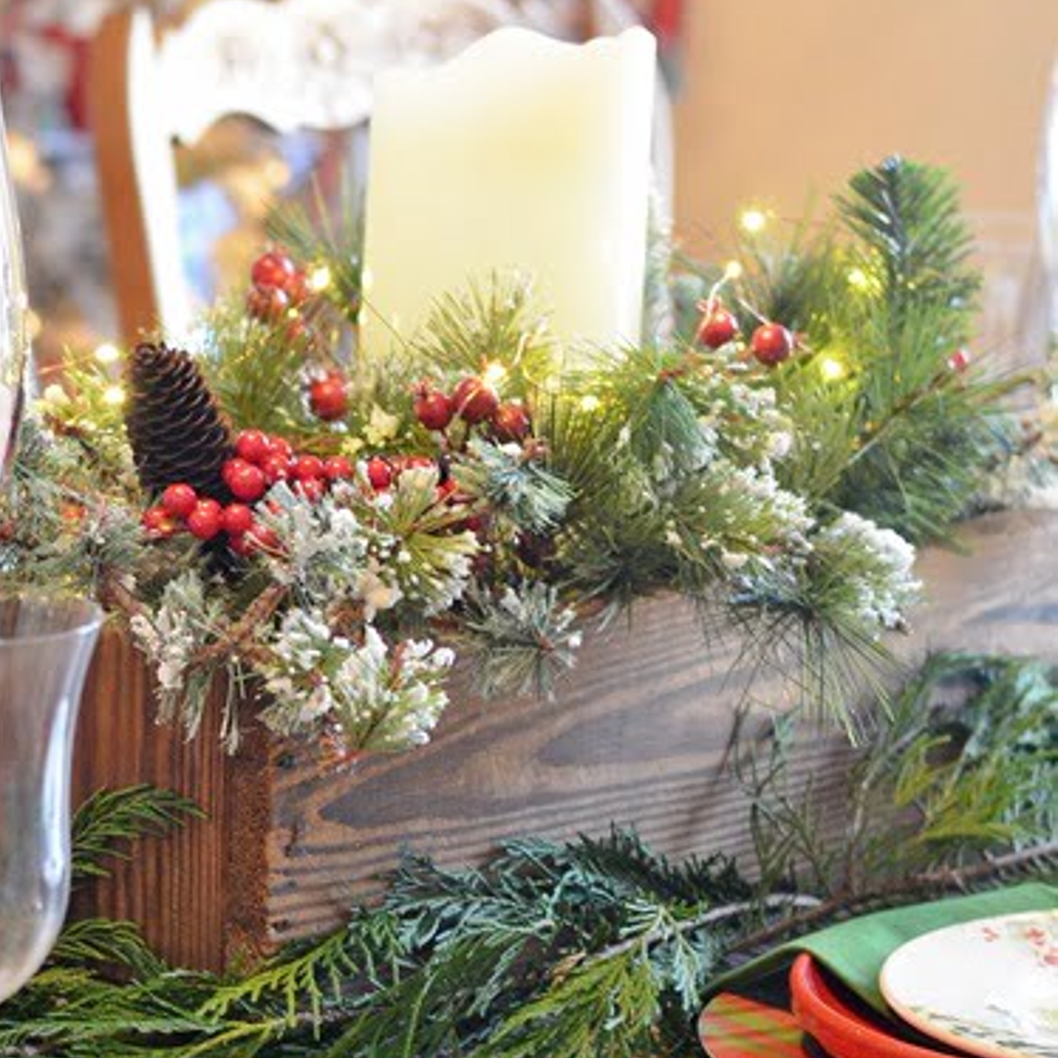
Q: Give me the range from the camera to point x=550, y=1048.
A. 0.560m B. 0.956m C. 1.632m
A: C.
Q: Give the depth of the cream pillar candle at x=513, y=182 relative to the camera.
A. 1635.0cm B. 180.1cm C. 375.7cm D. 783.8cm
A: B.
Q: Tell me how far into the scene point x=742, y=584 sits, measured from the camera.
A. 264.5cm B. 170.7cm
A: B.
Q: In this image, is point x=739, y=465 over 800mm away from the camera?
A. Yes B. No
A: A.
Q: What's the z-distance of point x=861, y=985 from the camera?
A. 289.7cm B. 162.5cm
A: B.
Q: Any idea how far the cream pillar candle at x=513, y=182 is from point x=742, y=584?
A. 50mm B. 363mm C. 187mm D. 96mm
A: C.
